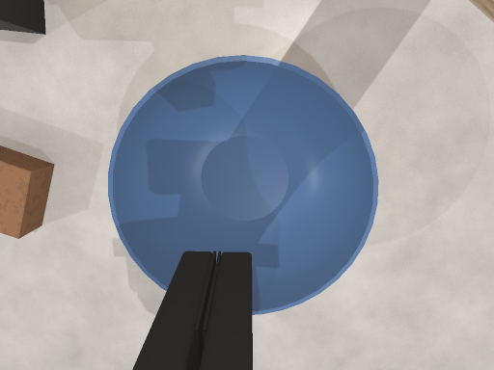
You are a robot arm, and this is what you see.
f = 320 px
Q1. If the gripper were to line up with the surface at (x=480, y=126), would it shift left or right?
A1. right

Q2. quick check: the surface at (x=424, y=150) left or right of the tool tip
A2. right

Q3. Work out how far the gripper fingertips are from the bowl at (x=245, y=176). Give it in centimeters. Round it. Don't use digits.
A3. fifteen centimetres

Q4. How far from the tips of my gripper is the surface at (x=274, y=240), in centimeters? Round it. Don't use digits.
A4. fifteen centimetres

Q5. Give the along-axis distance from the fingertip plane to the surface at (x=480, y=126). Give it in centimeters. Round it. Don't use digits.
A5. fifteen centimetres

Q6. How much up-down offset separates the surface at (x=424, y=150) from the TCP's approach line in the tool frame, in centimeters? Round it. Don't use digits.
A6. up: two centimetres

